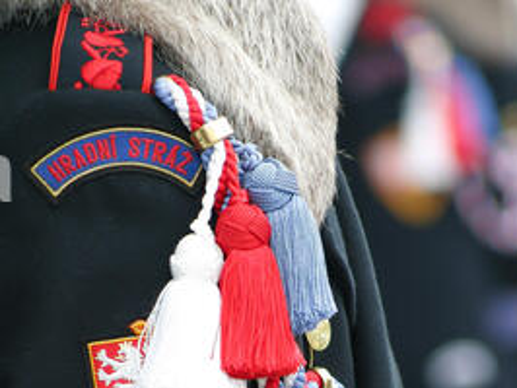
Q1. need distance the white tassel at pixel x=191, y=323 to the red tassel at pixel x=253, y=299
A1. Estimated: 4.1 centimeters.

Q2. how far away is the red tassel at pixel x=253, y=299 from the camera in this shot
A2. 116.7 centimeters from the camera.

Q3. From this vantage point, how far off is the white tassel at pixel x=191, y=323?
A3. 115.1 centimeters, roughly.

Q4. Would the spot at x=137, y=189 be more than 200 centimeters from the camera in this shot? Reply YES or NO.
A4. NO.

